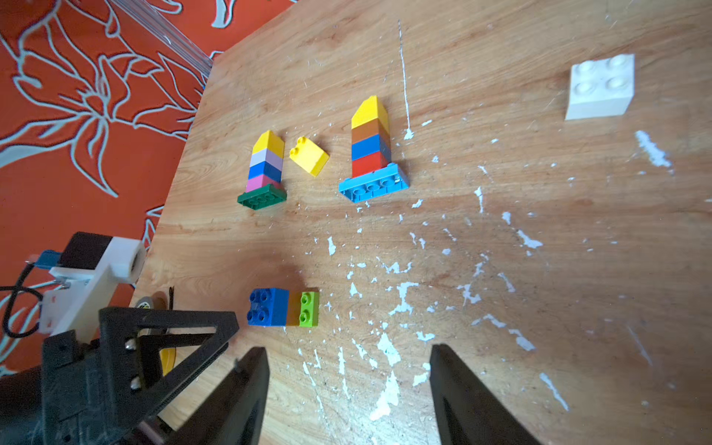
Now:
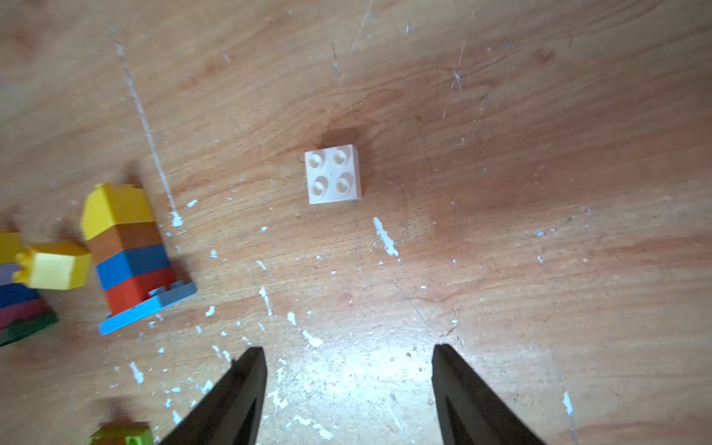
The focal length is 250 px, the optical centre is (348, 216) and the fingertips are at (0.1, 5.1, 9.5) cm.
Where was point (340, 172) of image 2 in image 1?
[614, 76]
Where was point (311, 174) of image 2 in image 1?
[575, 80]
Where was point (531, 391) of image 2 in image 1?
out of view
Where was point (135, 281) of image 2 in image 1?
[380, 154]
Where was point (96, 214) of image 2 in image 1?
[367, 110]
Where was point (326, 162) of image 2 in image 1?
[597, 69]
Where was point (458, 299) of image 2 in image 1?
out of view
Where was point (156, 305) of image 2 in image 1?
[393, 171]
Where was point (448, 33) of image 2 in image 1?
out of view
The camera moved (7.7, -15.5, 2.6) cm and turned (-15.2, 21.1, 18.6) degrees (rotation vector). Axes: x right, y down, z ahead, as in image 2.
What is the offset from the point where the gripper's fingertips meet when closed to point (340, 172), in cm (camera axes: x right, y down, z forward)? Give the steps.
Same point in image 1: (614, 76)
Lens distortion: small
With the camera's turn undone = (614, 76) rotated by (15.2, -21.1, -18.6) degrees = (443, -41)
Parallax in y = -41 − 172 = -213 px
Pixels from centre = -41 − 216 = -257 px
Depth = (focal length × move down − pixels from centre × move ahead) ÷ parallax = (250 × (-15.5) − (-257) × 2.6) ÷ (-213) = (-3875 − (-668.2)) ÷ (-213) = -3206.8 ÷ (-213) = 15.1 cm
Right of the camera ≈ -0.4 cm
Down from the camera ≈ -2.5 cm
Offset = (right, down, depth) − fingertips = (-0.4, -2.5, 15.1) − (0.1, 5.1, 9.5) = (-0.5, -7.6, 5.6) cm
If I closed now, would that point be between the fingertips? no
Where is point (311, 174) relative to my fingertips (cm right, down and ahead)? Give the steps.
Same point in image 1: (575, 80)
Lens distortion: small
With the camera's turn undone = (575, 80) rotated by (15.2, -21.1, -18.6) degrees = (414, -35)
Parallax in y = -35 − 174 = -209 px
Pixels from centre = -35 − 216 = -251 px
Depth = (focal length × move down − pixels from centre × move ahead) ÷ parallax = (250 × (-15.5) − (-251) × 2.6) ÷ (-209) = (-3875 − (-652.6)) ÷ (-209) = -3222.4 ÷ (-209) = 15.4 cm
Right of the camera ≈ -2.3 cm
Down from the camera ≈ -2.4 cm
Offset = (right, down, depth) − fingertips = (-2.3, -2.4, 15.4) − (0.1, 5.1, 9.5) = (-2.4, -7.5, 5.9) cm
If I closed now, would that point be between the fingertips? no
